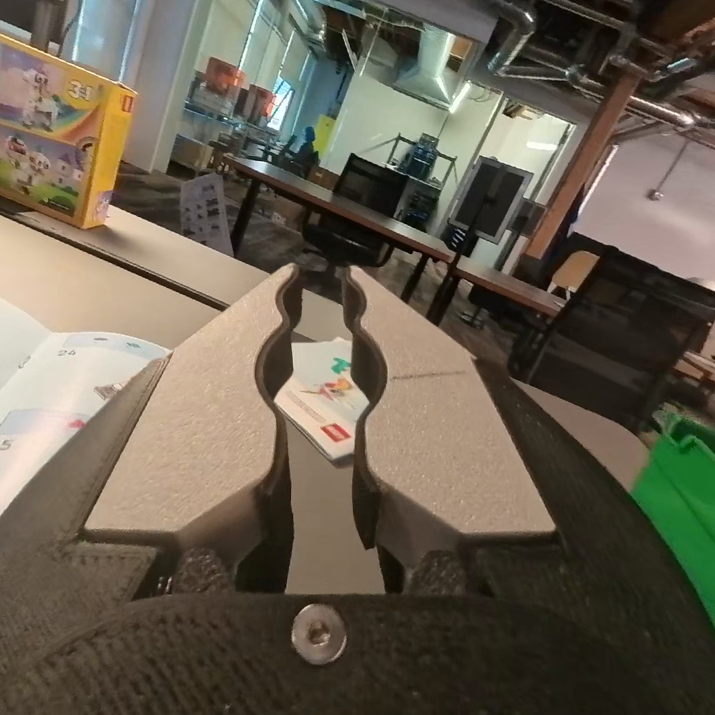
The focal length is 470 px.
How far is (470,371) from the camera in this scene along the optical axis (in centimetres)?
9.5

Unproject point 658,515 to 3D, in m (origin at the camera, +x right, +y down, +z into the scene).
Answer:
(0.144, 0.073, 0.246)

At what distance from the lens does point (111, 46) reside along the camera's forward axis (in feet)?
13.209

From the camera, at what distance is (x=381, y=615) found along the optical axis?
2.18 inches

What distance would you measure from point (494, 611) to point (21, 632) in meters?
0.054

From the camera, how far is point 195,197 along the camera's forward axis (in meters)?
2.317

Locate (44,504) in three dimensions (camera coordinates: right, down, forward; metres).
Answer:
(-0.046, 0.021, 0.067)

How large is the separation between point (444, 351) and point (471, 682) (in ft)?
0.195

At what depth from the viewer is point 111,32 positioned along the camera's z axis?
3.940 metres

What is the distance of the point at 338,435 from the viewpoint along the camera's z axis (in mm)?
296

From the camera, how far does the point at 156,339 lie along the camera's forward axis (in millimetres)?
310

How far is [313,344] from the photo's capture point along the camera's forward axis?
1.352ft

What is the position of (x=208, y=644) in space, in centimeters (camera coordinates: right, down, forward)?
(-1.6, 3.0, 5.2)

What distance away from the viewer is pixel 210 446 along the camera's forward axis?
0.077 m
